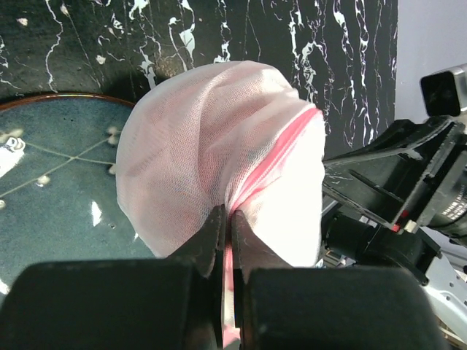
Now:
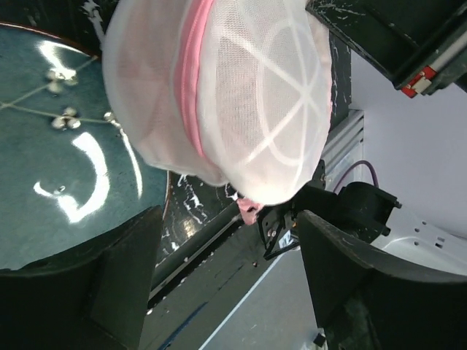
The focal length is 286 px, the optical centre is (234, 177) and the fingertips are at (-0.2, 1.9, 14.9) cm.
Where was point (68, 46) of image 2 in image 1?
[127, 106]
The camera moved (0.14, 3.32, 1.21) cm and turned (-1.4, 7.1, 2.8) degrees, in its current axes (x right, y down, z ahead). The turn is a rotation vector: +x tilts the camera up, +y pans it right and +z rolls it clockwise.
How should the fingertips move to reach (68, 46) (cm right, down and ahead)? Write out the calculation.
Same point in image 1: (127, 106)
Lens distortion: small
Corrected for the turn = (127, 106) rotated by (1.4, -7.1, -2.8) degrees = (80, 101)
Parallax in y = 101 - 46 = 55 px
Pixels from centre = 101 - 177 = -76 px
Depth = (focal length * move down - pixels from centre * move ahead) / parallax = (286 * 3.32 - (-76) * 1.21) / 55 = (949.52 - (-91.96)) / 55 = 1041.48 / 55 = 18.9 cm
Right of the camera ≈ -11.1 cm
Down from the camera ≈ -8.8 cm
From the fingertips = (right, down, depth) - fingertips = (-11.1, -8.8, 18.9) - (-0.2, 1.9, 14.9) = (-10.9, -10.7, 4.0) cm
Is that point where the fingertips would close? no
